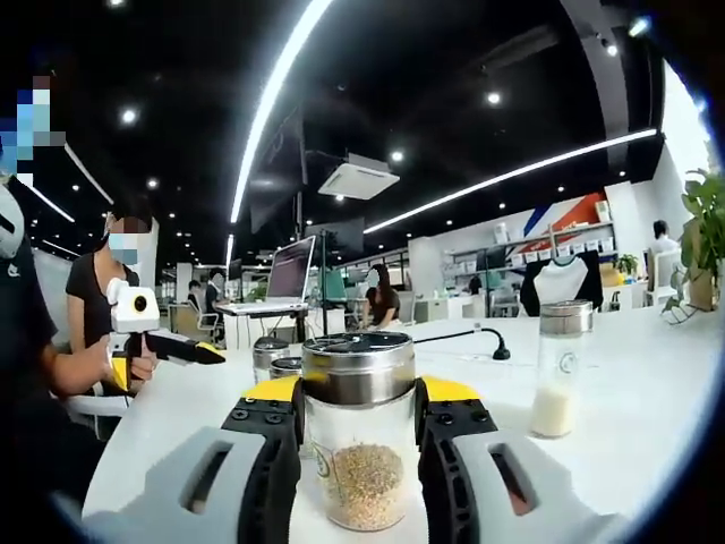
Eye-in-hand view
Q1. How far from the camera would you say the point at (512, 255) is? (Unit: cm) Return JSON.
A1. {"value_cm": 432.5}

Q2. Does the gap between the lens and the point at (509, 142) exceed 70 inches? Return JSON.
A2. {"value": true}

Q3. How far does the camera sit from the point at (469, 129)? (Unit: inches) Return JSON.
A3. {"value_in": 101.0}

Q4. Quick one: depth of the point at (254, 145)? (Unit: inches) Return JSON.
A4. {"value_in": 86.4}

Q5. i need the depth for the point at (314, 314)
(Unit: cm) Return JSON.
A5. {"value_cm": 216.4}

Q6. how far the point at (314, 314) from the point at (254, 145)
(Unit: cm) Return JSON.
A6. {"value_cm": 193.0}

